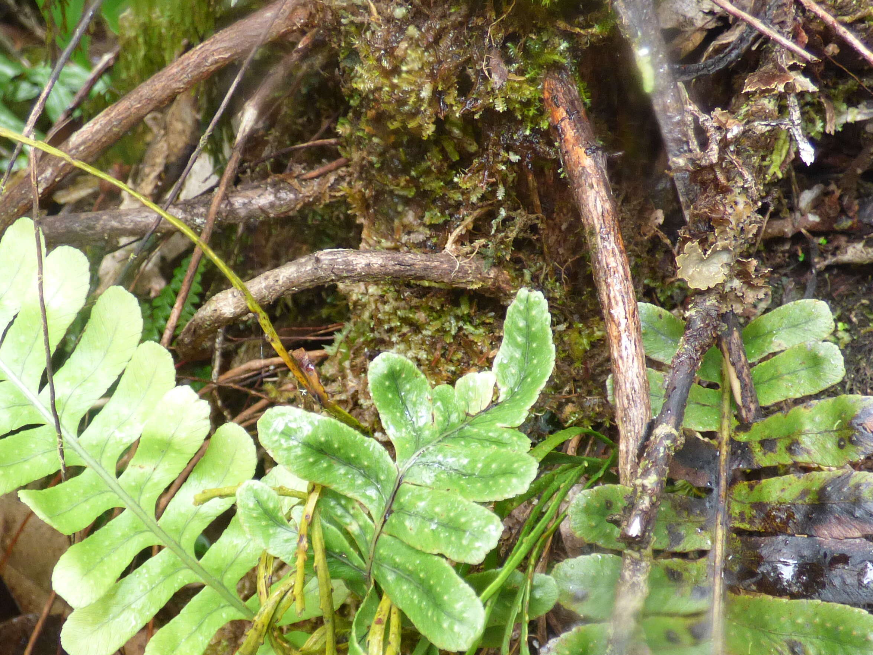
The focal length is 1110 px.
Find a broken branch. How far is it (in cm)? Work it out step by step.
Position in the image: (604, 260)
Edges: (563, 75), (635, 470)
Apparent size = √((635 - 563)² + (470 - 75)²) = 402 px
True size ≈ 9.1 cm
Distance = focal length · true size / apparent size = 1110 · 9.1 / 402 = 25.1 cm
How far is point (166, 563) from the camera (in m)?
0.268
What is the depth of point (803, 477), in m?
0.240
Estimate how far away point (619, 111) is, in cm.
27.6
